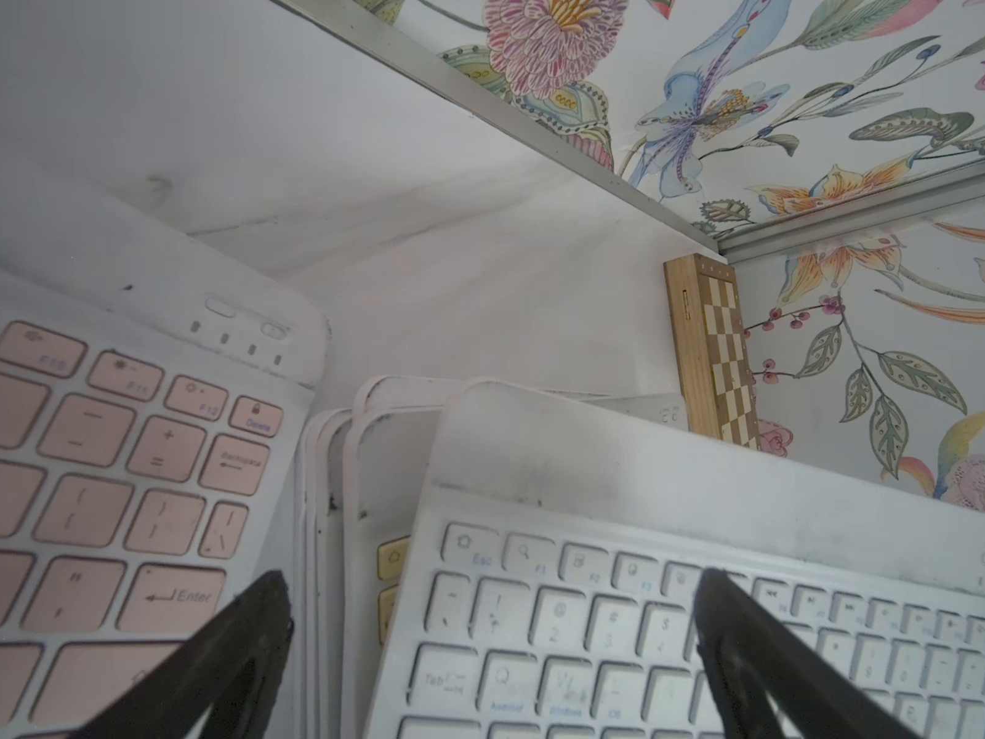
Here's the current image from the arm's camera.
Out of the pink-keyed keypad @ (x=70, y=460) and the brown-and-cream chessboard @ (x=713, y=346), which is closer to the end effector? The pink-keyed keypad is nearer.
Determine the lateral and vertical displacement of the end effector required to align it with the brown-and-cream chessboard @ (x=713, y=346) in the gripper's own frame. Move 20.0 cm right and 7.2 cm down.
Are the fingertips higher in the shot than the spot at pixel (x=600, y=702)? Yes.
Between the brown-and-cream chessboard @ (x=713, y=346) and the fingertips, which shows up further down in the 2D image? In the 2D image, the fingertips appear further down.
